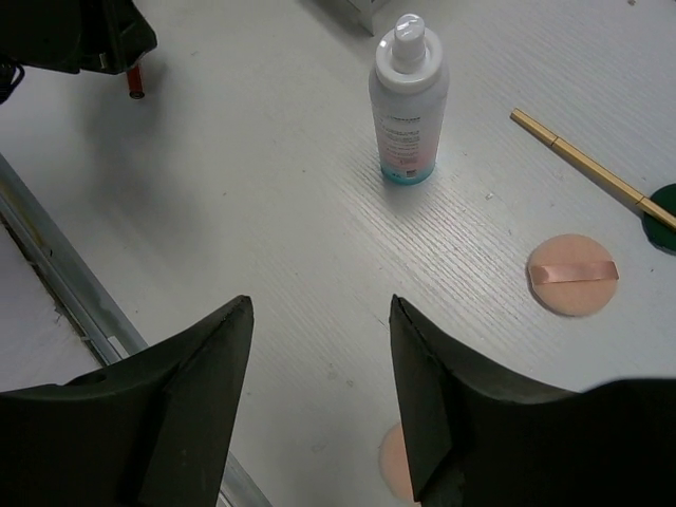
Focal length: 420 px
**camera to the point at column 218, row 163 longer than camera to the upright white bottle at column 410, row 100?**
Yes.

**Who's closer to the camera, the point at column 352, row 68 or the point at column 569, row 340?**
point at column 569, row 340

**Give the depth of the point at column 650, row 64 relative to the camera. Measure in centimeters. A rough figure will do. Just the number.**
32

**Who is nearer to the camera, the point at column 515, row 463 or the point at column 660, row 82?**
point at column 515, row 463

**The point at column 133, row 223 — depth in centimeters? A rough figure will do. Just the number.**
37

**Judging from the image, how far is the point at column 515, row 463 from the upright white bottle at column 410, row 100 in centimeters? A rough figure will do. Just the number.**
20

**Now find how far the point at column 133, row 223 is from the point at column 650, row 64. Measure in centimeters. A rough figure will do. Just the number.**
45

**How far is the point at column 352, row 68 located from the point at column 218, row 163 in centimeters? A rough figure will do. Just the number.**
14

